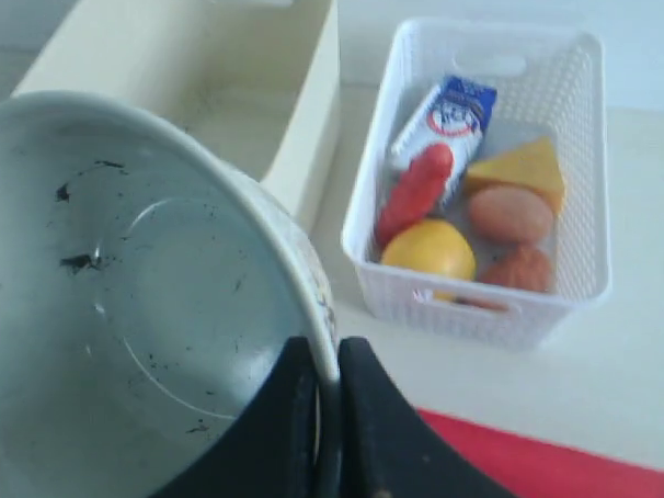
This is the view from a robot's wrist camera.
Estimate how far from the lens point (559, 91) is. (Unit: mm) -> It's about 420mm away.
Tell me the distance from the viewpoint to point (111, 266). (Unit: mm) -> Point (111, 266) sits about 162mm away.
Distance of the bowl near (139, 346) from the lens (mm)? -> It's roughly 166mm from the lens.
